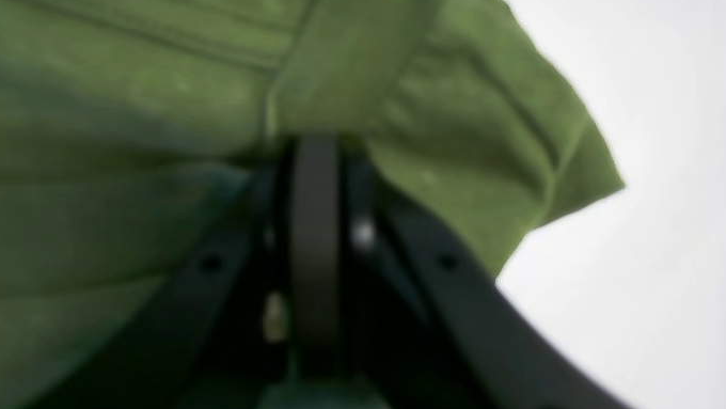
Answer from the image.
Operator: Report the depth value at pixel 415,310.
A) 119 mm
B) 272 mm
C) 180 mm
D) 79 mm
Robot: D
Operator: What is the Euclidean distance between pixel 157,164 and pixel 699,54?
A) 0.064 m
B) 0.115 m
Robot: B
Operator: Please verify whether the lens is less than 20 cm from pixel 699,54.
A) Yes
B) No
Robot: A
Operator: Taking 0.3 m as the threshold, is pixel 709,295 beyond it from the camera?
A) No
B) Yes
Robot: A
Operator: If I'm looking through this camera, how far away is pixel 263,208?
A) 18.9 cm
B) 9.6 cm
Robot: B
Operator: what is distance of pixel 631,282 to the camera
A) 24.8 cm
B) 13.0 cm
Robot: B
